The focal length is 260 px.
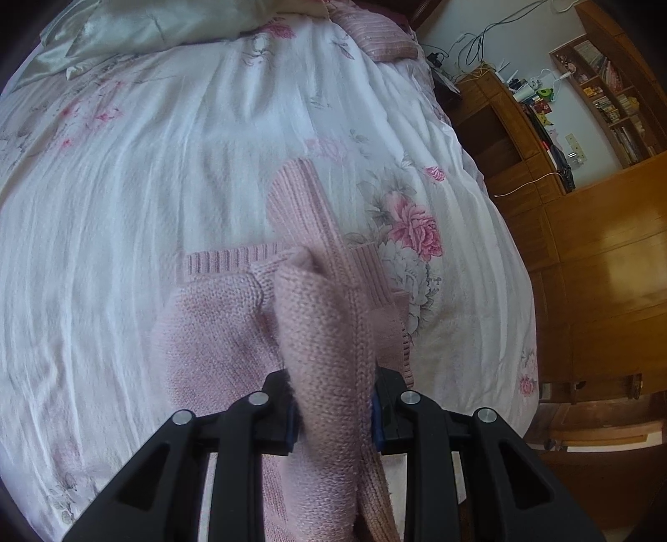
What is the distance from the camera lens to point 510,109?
44.65 inches

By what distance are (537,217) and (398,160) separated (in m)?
1.393

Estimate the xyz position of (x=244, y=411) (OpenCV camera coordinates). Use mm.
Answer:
(-28, 41, 71)

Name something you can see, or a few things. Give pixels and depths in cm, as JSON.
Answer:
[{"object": "white floral bedspread", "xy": [124, 187], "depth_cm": 19.6}, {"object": "pink knitted sweater", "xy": [217, 333], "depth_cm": 15.8}]

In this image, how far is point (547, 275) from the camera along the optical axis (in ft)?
3.784

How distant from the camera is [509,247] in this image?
0.553 m

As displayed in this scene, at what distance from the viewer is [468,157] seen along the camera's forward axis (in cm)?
58.8

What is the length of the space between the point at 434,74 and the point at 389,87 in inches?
44.64

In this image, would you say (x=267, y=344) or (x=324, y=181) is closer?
(x=267, y=344)

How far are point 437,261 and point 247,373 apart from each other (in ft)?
1.070

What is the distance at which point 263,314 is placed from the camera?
0.537 ft

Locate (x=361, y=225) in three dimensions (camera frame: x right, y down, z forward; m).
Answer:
(0.037, -0.075, 0.327)

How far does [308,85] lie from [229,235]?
0.348m

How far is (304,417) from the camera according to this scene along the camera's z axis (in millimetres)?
80

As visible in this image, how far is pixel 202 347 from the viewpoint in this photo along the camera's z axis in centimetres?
15.5

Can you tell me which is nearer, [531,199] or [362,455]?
[362,455]

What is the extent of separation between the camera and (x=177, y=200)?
225 mm

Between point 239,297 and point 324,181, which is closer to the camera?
point 239,297
